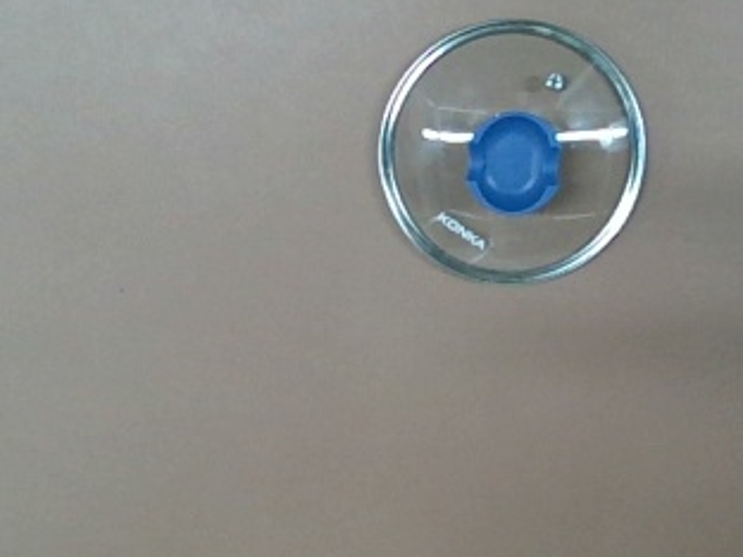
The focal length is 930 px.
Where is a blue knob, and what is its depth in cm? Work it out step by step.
Position in the image: (517, 153)
Edge pixels: (513, 113), (513, 213)
Size in the image = 213 - 113 = 100 px
Physical size ~ 5.9 cm
Depth = focal length * physical size / size in the image = 930 * 5.9 / 100 = 54.9 cm
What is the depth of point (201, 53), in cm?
59.7
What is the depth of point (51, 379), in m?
0.653
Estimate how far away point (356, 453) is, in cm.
65.8
